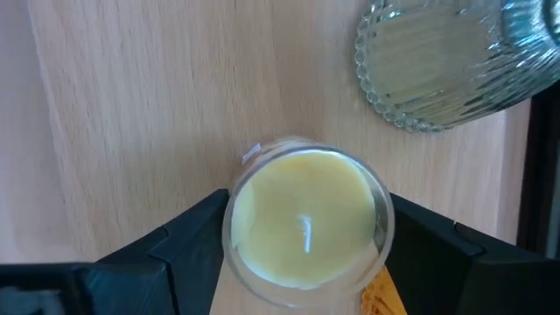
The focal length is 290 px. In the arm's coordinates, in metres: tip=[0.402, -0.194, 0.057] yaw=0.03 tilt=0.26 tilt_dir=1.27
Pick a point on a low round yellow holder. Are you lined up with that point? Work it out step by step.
Low round yellow holder: pixel (305, 222)
Where the gripper would land: (306, 203)
Error right in the picture: about -0.003 m
Error up in the picture: about -0.001 m
Picture right, in the arm's axes = (cos(yaw), sin(yaw)) = (cos(0.03), sin(0.03)) = (1.000, 0.030)
Picture up, in the arm's axes = (-sin(yaw), cos(yaw)) = (-0.030, 1.000)
Move = error right * picture right + error up * picture up = -0.003 * (1.000, 0.030) + (-0.001) * (-0.030, 1.000) = (-0.003, -0.001) m
Target = tip + move = (0.402, -0.194) + (-0.003, -0.001) = (0.399, -0.195) m
Length of the move = sqrt((-0.003)^2 + (-0.001)^2) = 0.003 m
Lined up (within 0.02 m)? 0.003 < 0.02, so yes
